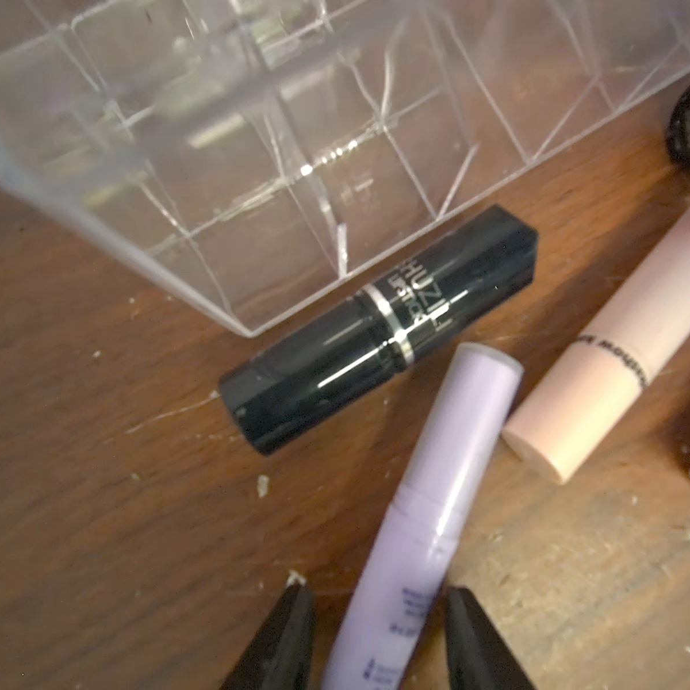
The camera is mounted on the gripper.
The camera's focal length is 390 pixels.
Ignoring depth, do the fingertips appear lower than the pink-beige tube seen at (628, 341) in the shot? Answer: Yes.
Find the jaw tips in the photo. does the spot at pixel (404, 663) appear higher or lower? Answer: The spot at pixel (404, 663) is lower in the photo.
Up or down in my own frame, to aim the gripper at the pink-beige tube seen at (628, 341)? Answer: Go up.
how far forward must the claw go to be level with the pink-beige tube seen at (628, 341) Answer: Close to 0.022 m.
